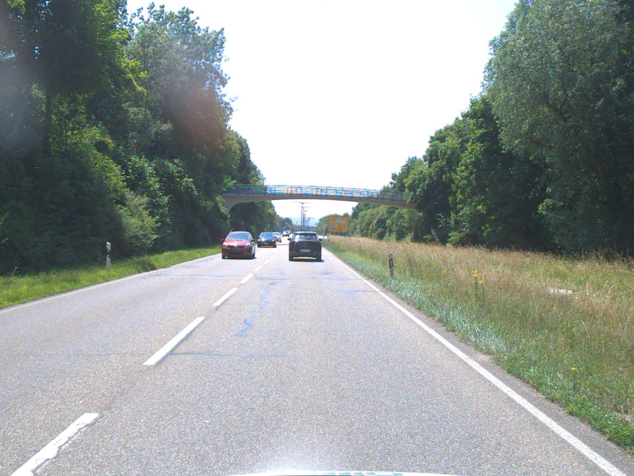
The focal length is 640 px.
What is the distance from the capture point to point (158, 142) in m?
50.9

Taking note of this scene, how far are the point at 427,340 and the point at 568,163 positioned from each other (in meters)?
24.5

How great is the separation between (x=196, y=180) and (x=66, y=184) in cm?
2580

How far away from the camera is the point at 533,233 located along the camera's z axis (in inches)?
2268

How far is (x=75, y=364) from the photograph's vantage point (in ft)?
23.5

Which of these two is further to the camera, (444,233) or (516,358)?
(444,233)

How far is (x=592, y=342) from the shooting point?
338 inches

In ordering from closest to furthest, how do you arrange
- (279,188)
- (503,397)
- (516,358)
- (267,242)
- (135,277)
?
(503,397)
(516,358)
(135,277)
(267,242)
(279,188)

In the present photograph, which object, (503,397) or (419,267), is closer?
(503,397)

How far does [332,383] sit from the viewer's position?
21.4 feet

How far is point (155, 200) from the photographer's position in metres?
39.9

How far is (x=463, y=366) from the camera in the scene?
7.48 metres

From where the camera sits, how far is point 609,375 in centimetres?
705

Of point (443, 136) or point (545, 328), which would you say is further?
point (443, 136)

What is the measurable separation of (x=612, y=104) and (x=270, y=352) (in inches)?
1017

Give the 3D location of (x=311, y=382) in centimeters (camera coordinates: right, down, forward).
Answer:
(-5, 140, 650)

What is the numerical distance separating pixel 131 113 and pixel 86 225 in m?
17.9

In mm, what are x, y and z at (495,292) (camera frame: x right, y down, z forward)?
(3900, 1128, 13943)

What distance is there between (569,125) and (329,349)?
25085mm

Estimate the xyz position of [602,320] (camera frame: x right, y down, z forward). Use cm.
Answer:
(394, 108, 881)

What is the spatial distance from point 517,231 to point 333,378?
45.3 metres

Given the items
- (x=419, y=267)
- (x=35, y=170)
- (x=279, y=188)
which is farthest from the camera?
(x=279, y=188)

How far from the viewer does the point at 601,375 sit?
22.5 feet
